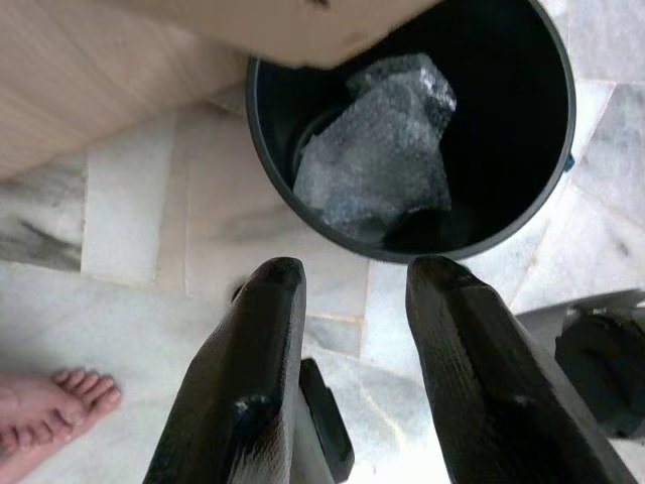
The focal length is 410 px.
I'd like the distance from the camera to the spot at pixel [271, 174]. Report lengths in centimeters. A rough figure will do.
About 33 centimeters

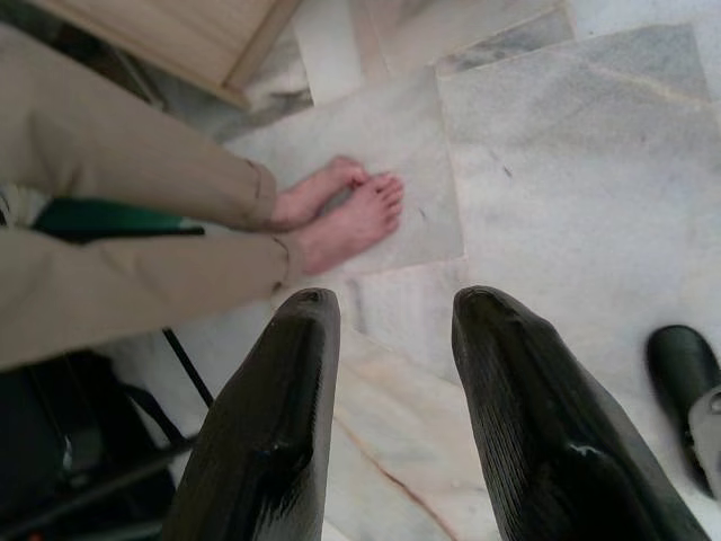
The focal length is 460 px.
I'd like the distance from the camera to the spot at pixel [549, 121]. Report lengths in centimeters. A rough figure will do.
About 65 centimeters

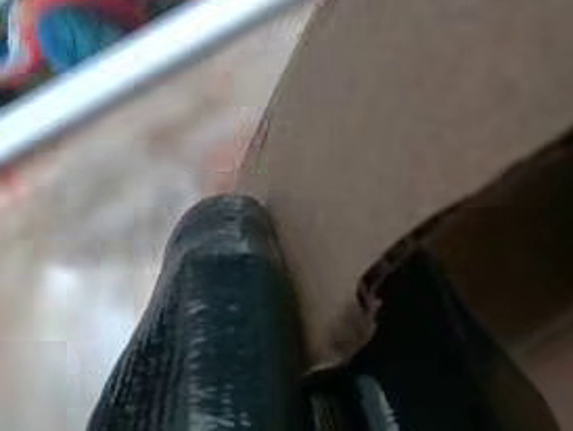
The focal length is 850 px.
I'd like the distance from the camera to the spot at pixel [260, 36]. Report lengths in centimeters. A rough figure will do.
About 22 centimeters

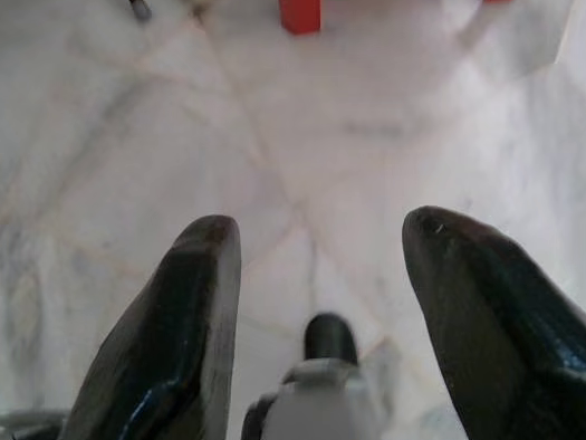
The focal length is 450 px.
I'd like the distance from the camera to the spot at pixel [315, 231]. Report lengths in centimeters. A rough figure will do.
About 64 centimeters

